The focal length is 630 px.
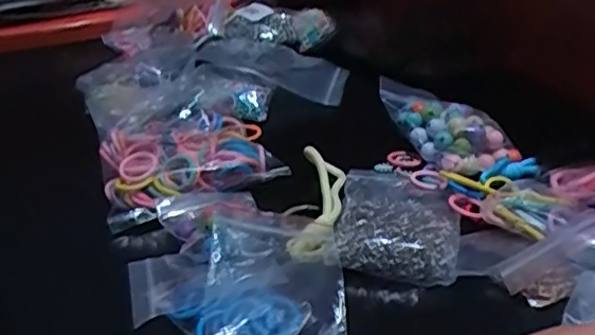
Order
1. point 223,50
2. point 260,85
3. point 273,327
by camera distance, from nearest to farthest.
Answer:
1. point 273,327
2. point 260,85
3. point 223,50

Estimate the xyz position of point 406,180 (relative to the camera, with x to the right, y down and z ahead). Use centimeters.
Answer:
(7.2, 0.9, 42.1)

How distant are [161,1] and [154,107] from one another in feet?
0.607

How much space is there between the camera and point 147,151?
1.399 feet

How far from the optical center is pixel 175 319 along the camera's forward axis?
0.314 m

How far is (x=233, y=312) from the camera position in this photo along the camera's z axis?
0.312 m

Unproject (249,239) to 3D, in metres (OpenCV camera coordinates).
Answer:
(-0.026, 0.038, 0.338)

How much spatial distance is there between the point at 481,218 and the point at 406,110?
11.1 cm

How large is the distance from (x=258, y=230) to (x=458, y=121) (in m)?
0.173

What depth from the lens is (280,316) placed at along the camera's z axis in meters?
0.307

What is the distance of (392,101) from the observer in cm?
46.7

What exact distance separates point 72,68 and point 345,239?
1.242ft

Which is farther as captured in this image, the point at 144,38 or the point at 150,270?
the point at 144,38

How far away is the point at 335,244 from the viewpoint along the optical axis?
355 millimetres

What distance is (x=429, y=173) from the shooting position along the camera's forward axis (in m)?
0.430

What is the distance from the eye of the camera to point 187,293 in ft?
1.088

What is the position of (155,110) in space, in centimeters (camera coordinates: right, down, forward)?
(-10.7, -4.3, 47.7)

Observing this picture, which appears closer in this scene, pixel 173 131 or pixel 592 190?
pixel 592 190

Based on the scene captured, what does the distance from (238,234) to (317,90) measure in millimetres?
228

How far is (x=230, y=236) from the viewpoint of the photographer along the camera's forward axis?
0.330m

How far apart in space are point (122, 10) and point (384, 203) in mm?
420

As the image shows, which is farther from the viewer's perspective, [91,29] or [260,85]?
[91,29]

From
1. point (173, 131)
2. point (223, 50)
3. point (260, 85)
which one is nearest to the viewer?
point (173, 131)
